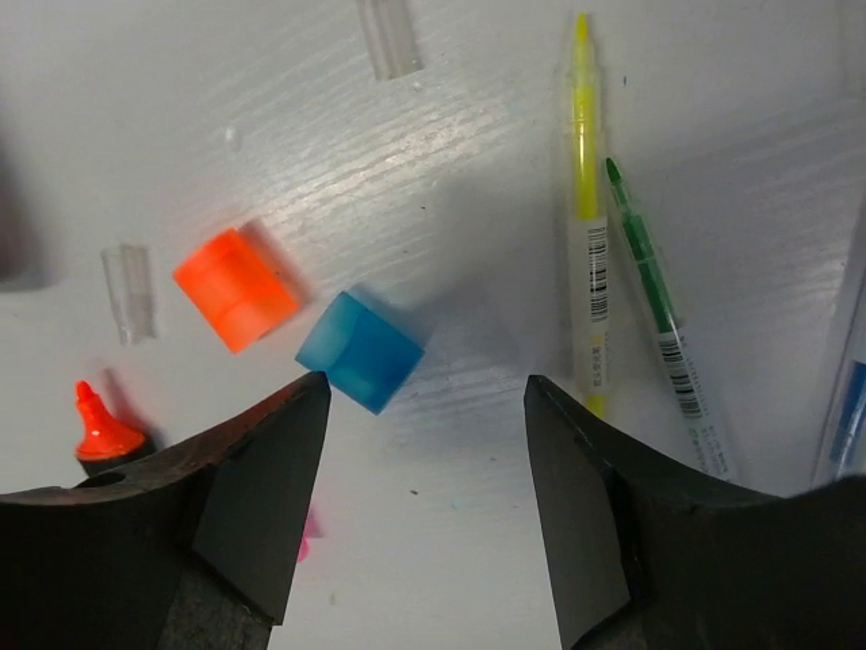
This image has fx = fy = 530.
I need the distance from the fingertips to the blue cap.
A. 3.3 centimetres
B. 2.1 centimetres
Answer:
B
